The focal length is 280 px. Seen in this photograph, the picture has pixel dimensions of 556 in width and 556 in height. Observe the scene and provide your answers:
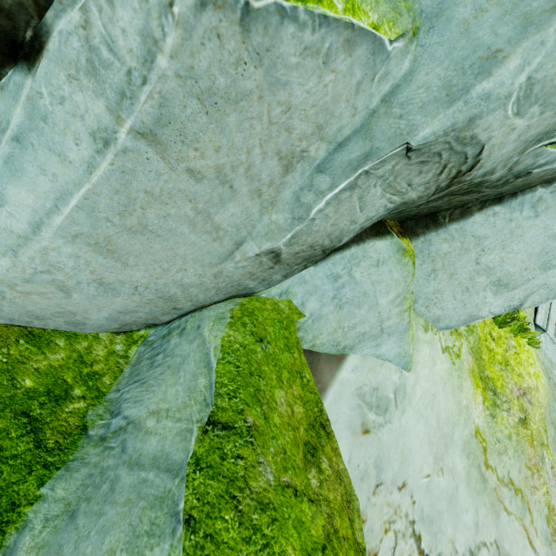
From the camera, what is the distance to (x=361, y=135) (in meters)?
1.16

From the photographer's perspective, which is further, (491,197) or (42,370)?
(491,197)

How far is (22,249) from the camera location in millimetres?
1121

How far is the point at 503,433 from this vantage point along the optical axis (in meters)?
2.76

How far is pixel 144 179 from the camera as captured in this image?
1.04 m

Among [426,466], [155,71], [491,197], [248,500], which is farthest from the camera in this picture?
[426,466]

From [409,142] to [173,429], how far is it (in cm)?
150

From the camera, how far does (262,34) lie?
83 cm

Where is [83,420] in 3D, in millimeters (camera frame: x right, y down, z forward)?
(-1018, 745, 1458)

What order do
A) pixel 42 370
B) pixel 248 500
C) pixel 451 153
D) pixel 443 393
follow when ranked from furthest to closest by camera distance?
pixel 443 393 > pixel 42 370 > pixel 451 153 > pixel 248 500

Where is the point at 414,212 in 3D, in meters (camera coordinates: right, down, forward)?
(0.95, -0.45, 1.92)

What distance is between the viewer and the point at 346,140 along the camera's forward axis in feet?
3.91

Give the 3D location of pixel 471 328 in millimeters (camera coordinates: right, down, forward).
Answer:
(2101, 552, 3021)

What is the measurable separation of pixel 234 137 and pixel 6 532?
175 cm

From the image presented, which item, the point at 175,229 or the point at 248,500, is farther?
the point at 175,229

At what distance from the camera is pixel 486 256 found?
2211 mm

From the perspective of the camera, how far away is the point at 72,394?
150cm

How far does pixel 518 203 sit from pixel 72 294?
291 cm

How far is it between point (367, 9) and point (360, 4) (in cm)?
3

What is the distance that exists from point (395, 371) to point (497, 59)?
1.94 meters

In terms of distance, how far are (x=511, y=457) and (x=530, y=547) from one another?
0.67 m

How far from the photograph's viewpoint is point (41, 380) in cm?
144

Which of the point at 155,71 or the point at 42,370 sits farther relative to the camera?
the point at 42,370
